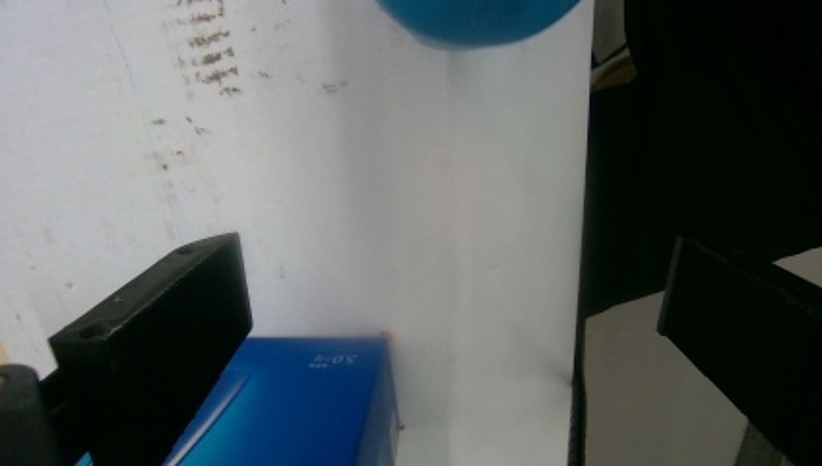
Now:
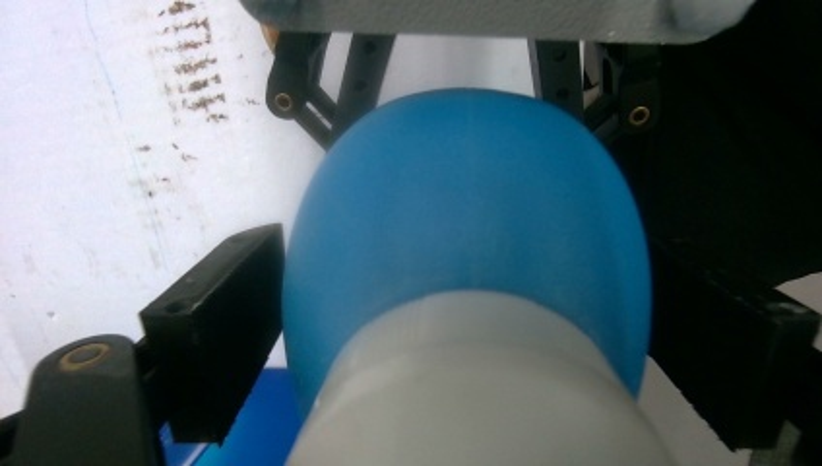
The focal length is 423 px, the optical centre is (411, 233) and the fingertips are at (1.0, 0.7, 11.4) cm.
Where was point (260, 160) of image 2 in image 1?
[273, 133]
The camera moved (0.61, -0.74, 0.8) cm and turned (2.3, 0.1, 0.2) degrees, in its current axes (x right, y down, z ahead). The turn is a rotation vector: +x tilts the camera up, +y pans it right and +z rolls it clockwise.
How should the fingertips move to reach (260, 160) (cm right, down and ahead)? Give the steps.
Match in image 1: (273, 133)
Lens distortion: small
With the camera's turn undone = (273, 133) rotated by (-2.3, -0.1, -0.2) degrees = (273, 151)
Shift in x = 273 - 260 = 13 px
Pixels from centre = 273 - 411 = -138 px
Depth = (focal length * move right - pixels from centre * move ahead) / shift = (423 * 0.61 - (-138) * 0.8) / 13 = (258.03 - (-110.4)) / 13 = 368.43 / 13 = 28.3 cm
Right of the camera = (x - centre x) * depth / focal length = (260 - 411) * 28.3 / 423 = -10.1 cm
Down from the camera = (y - centre y) * depth / focal length = (160 - 233) * 28.3 / 423 = -4.9 cm
From the fingertips = (right, down, depth) - fingertips = (-10.1, -4.9, 28.3) - (1.0, 0.7, 11.4) = (-11.1, -5.6, 16.9) cm
Is that point where the fingertips would close? no
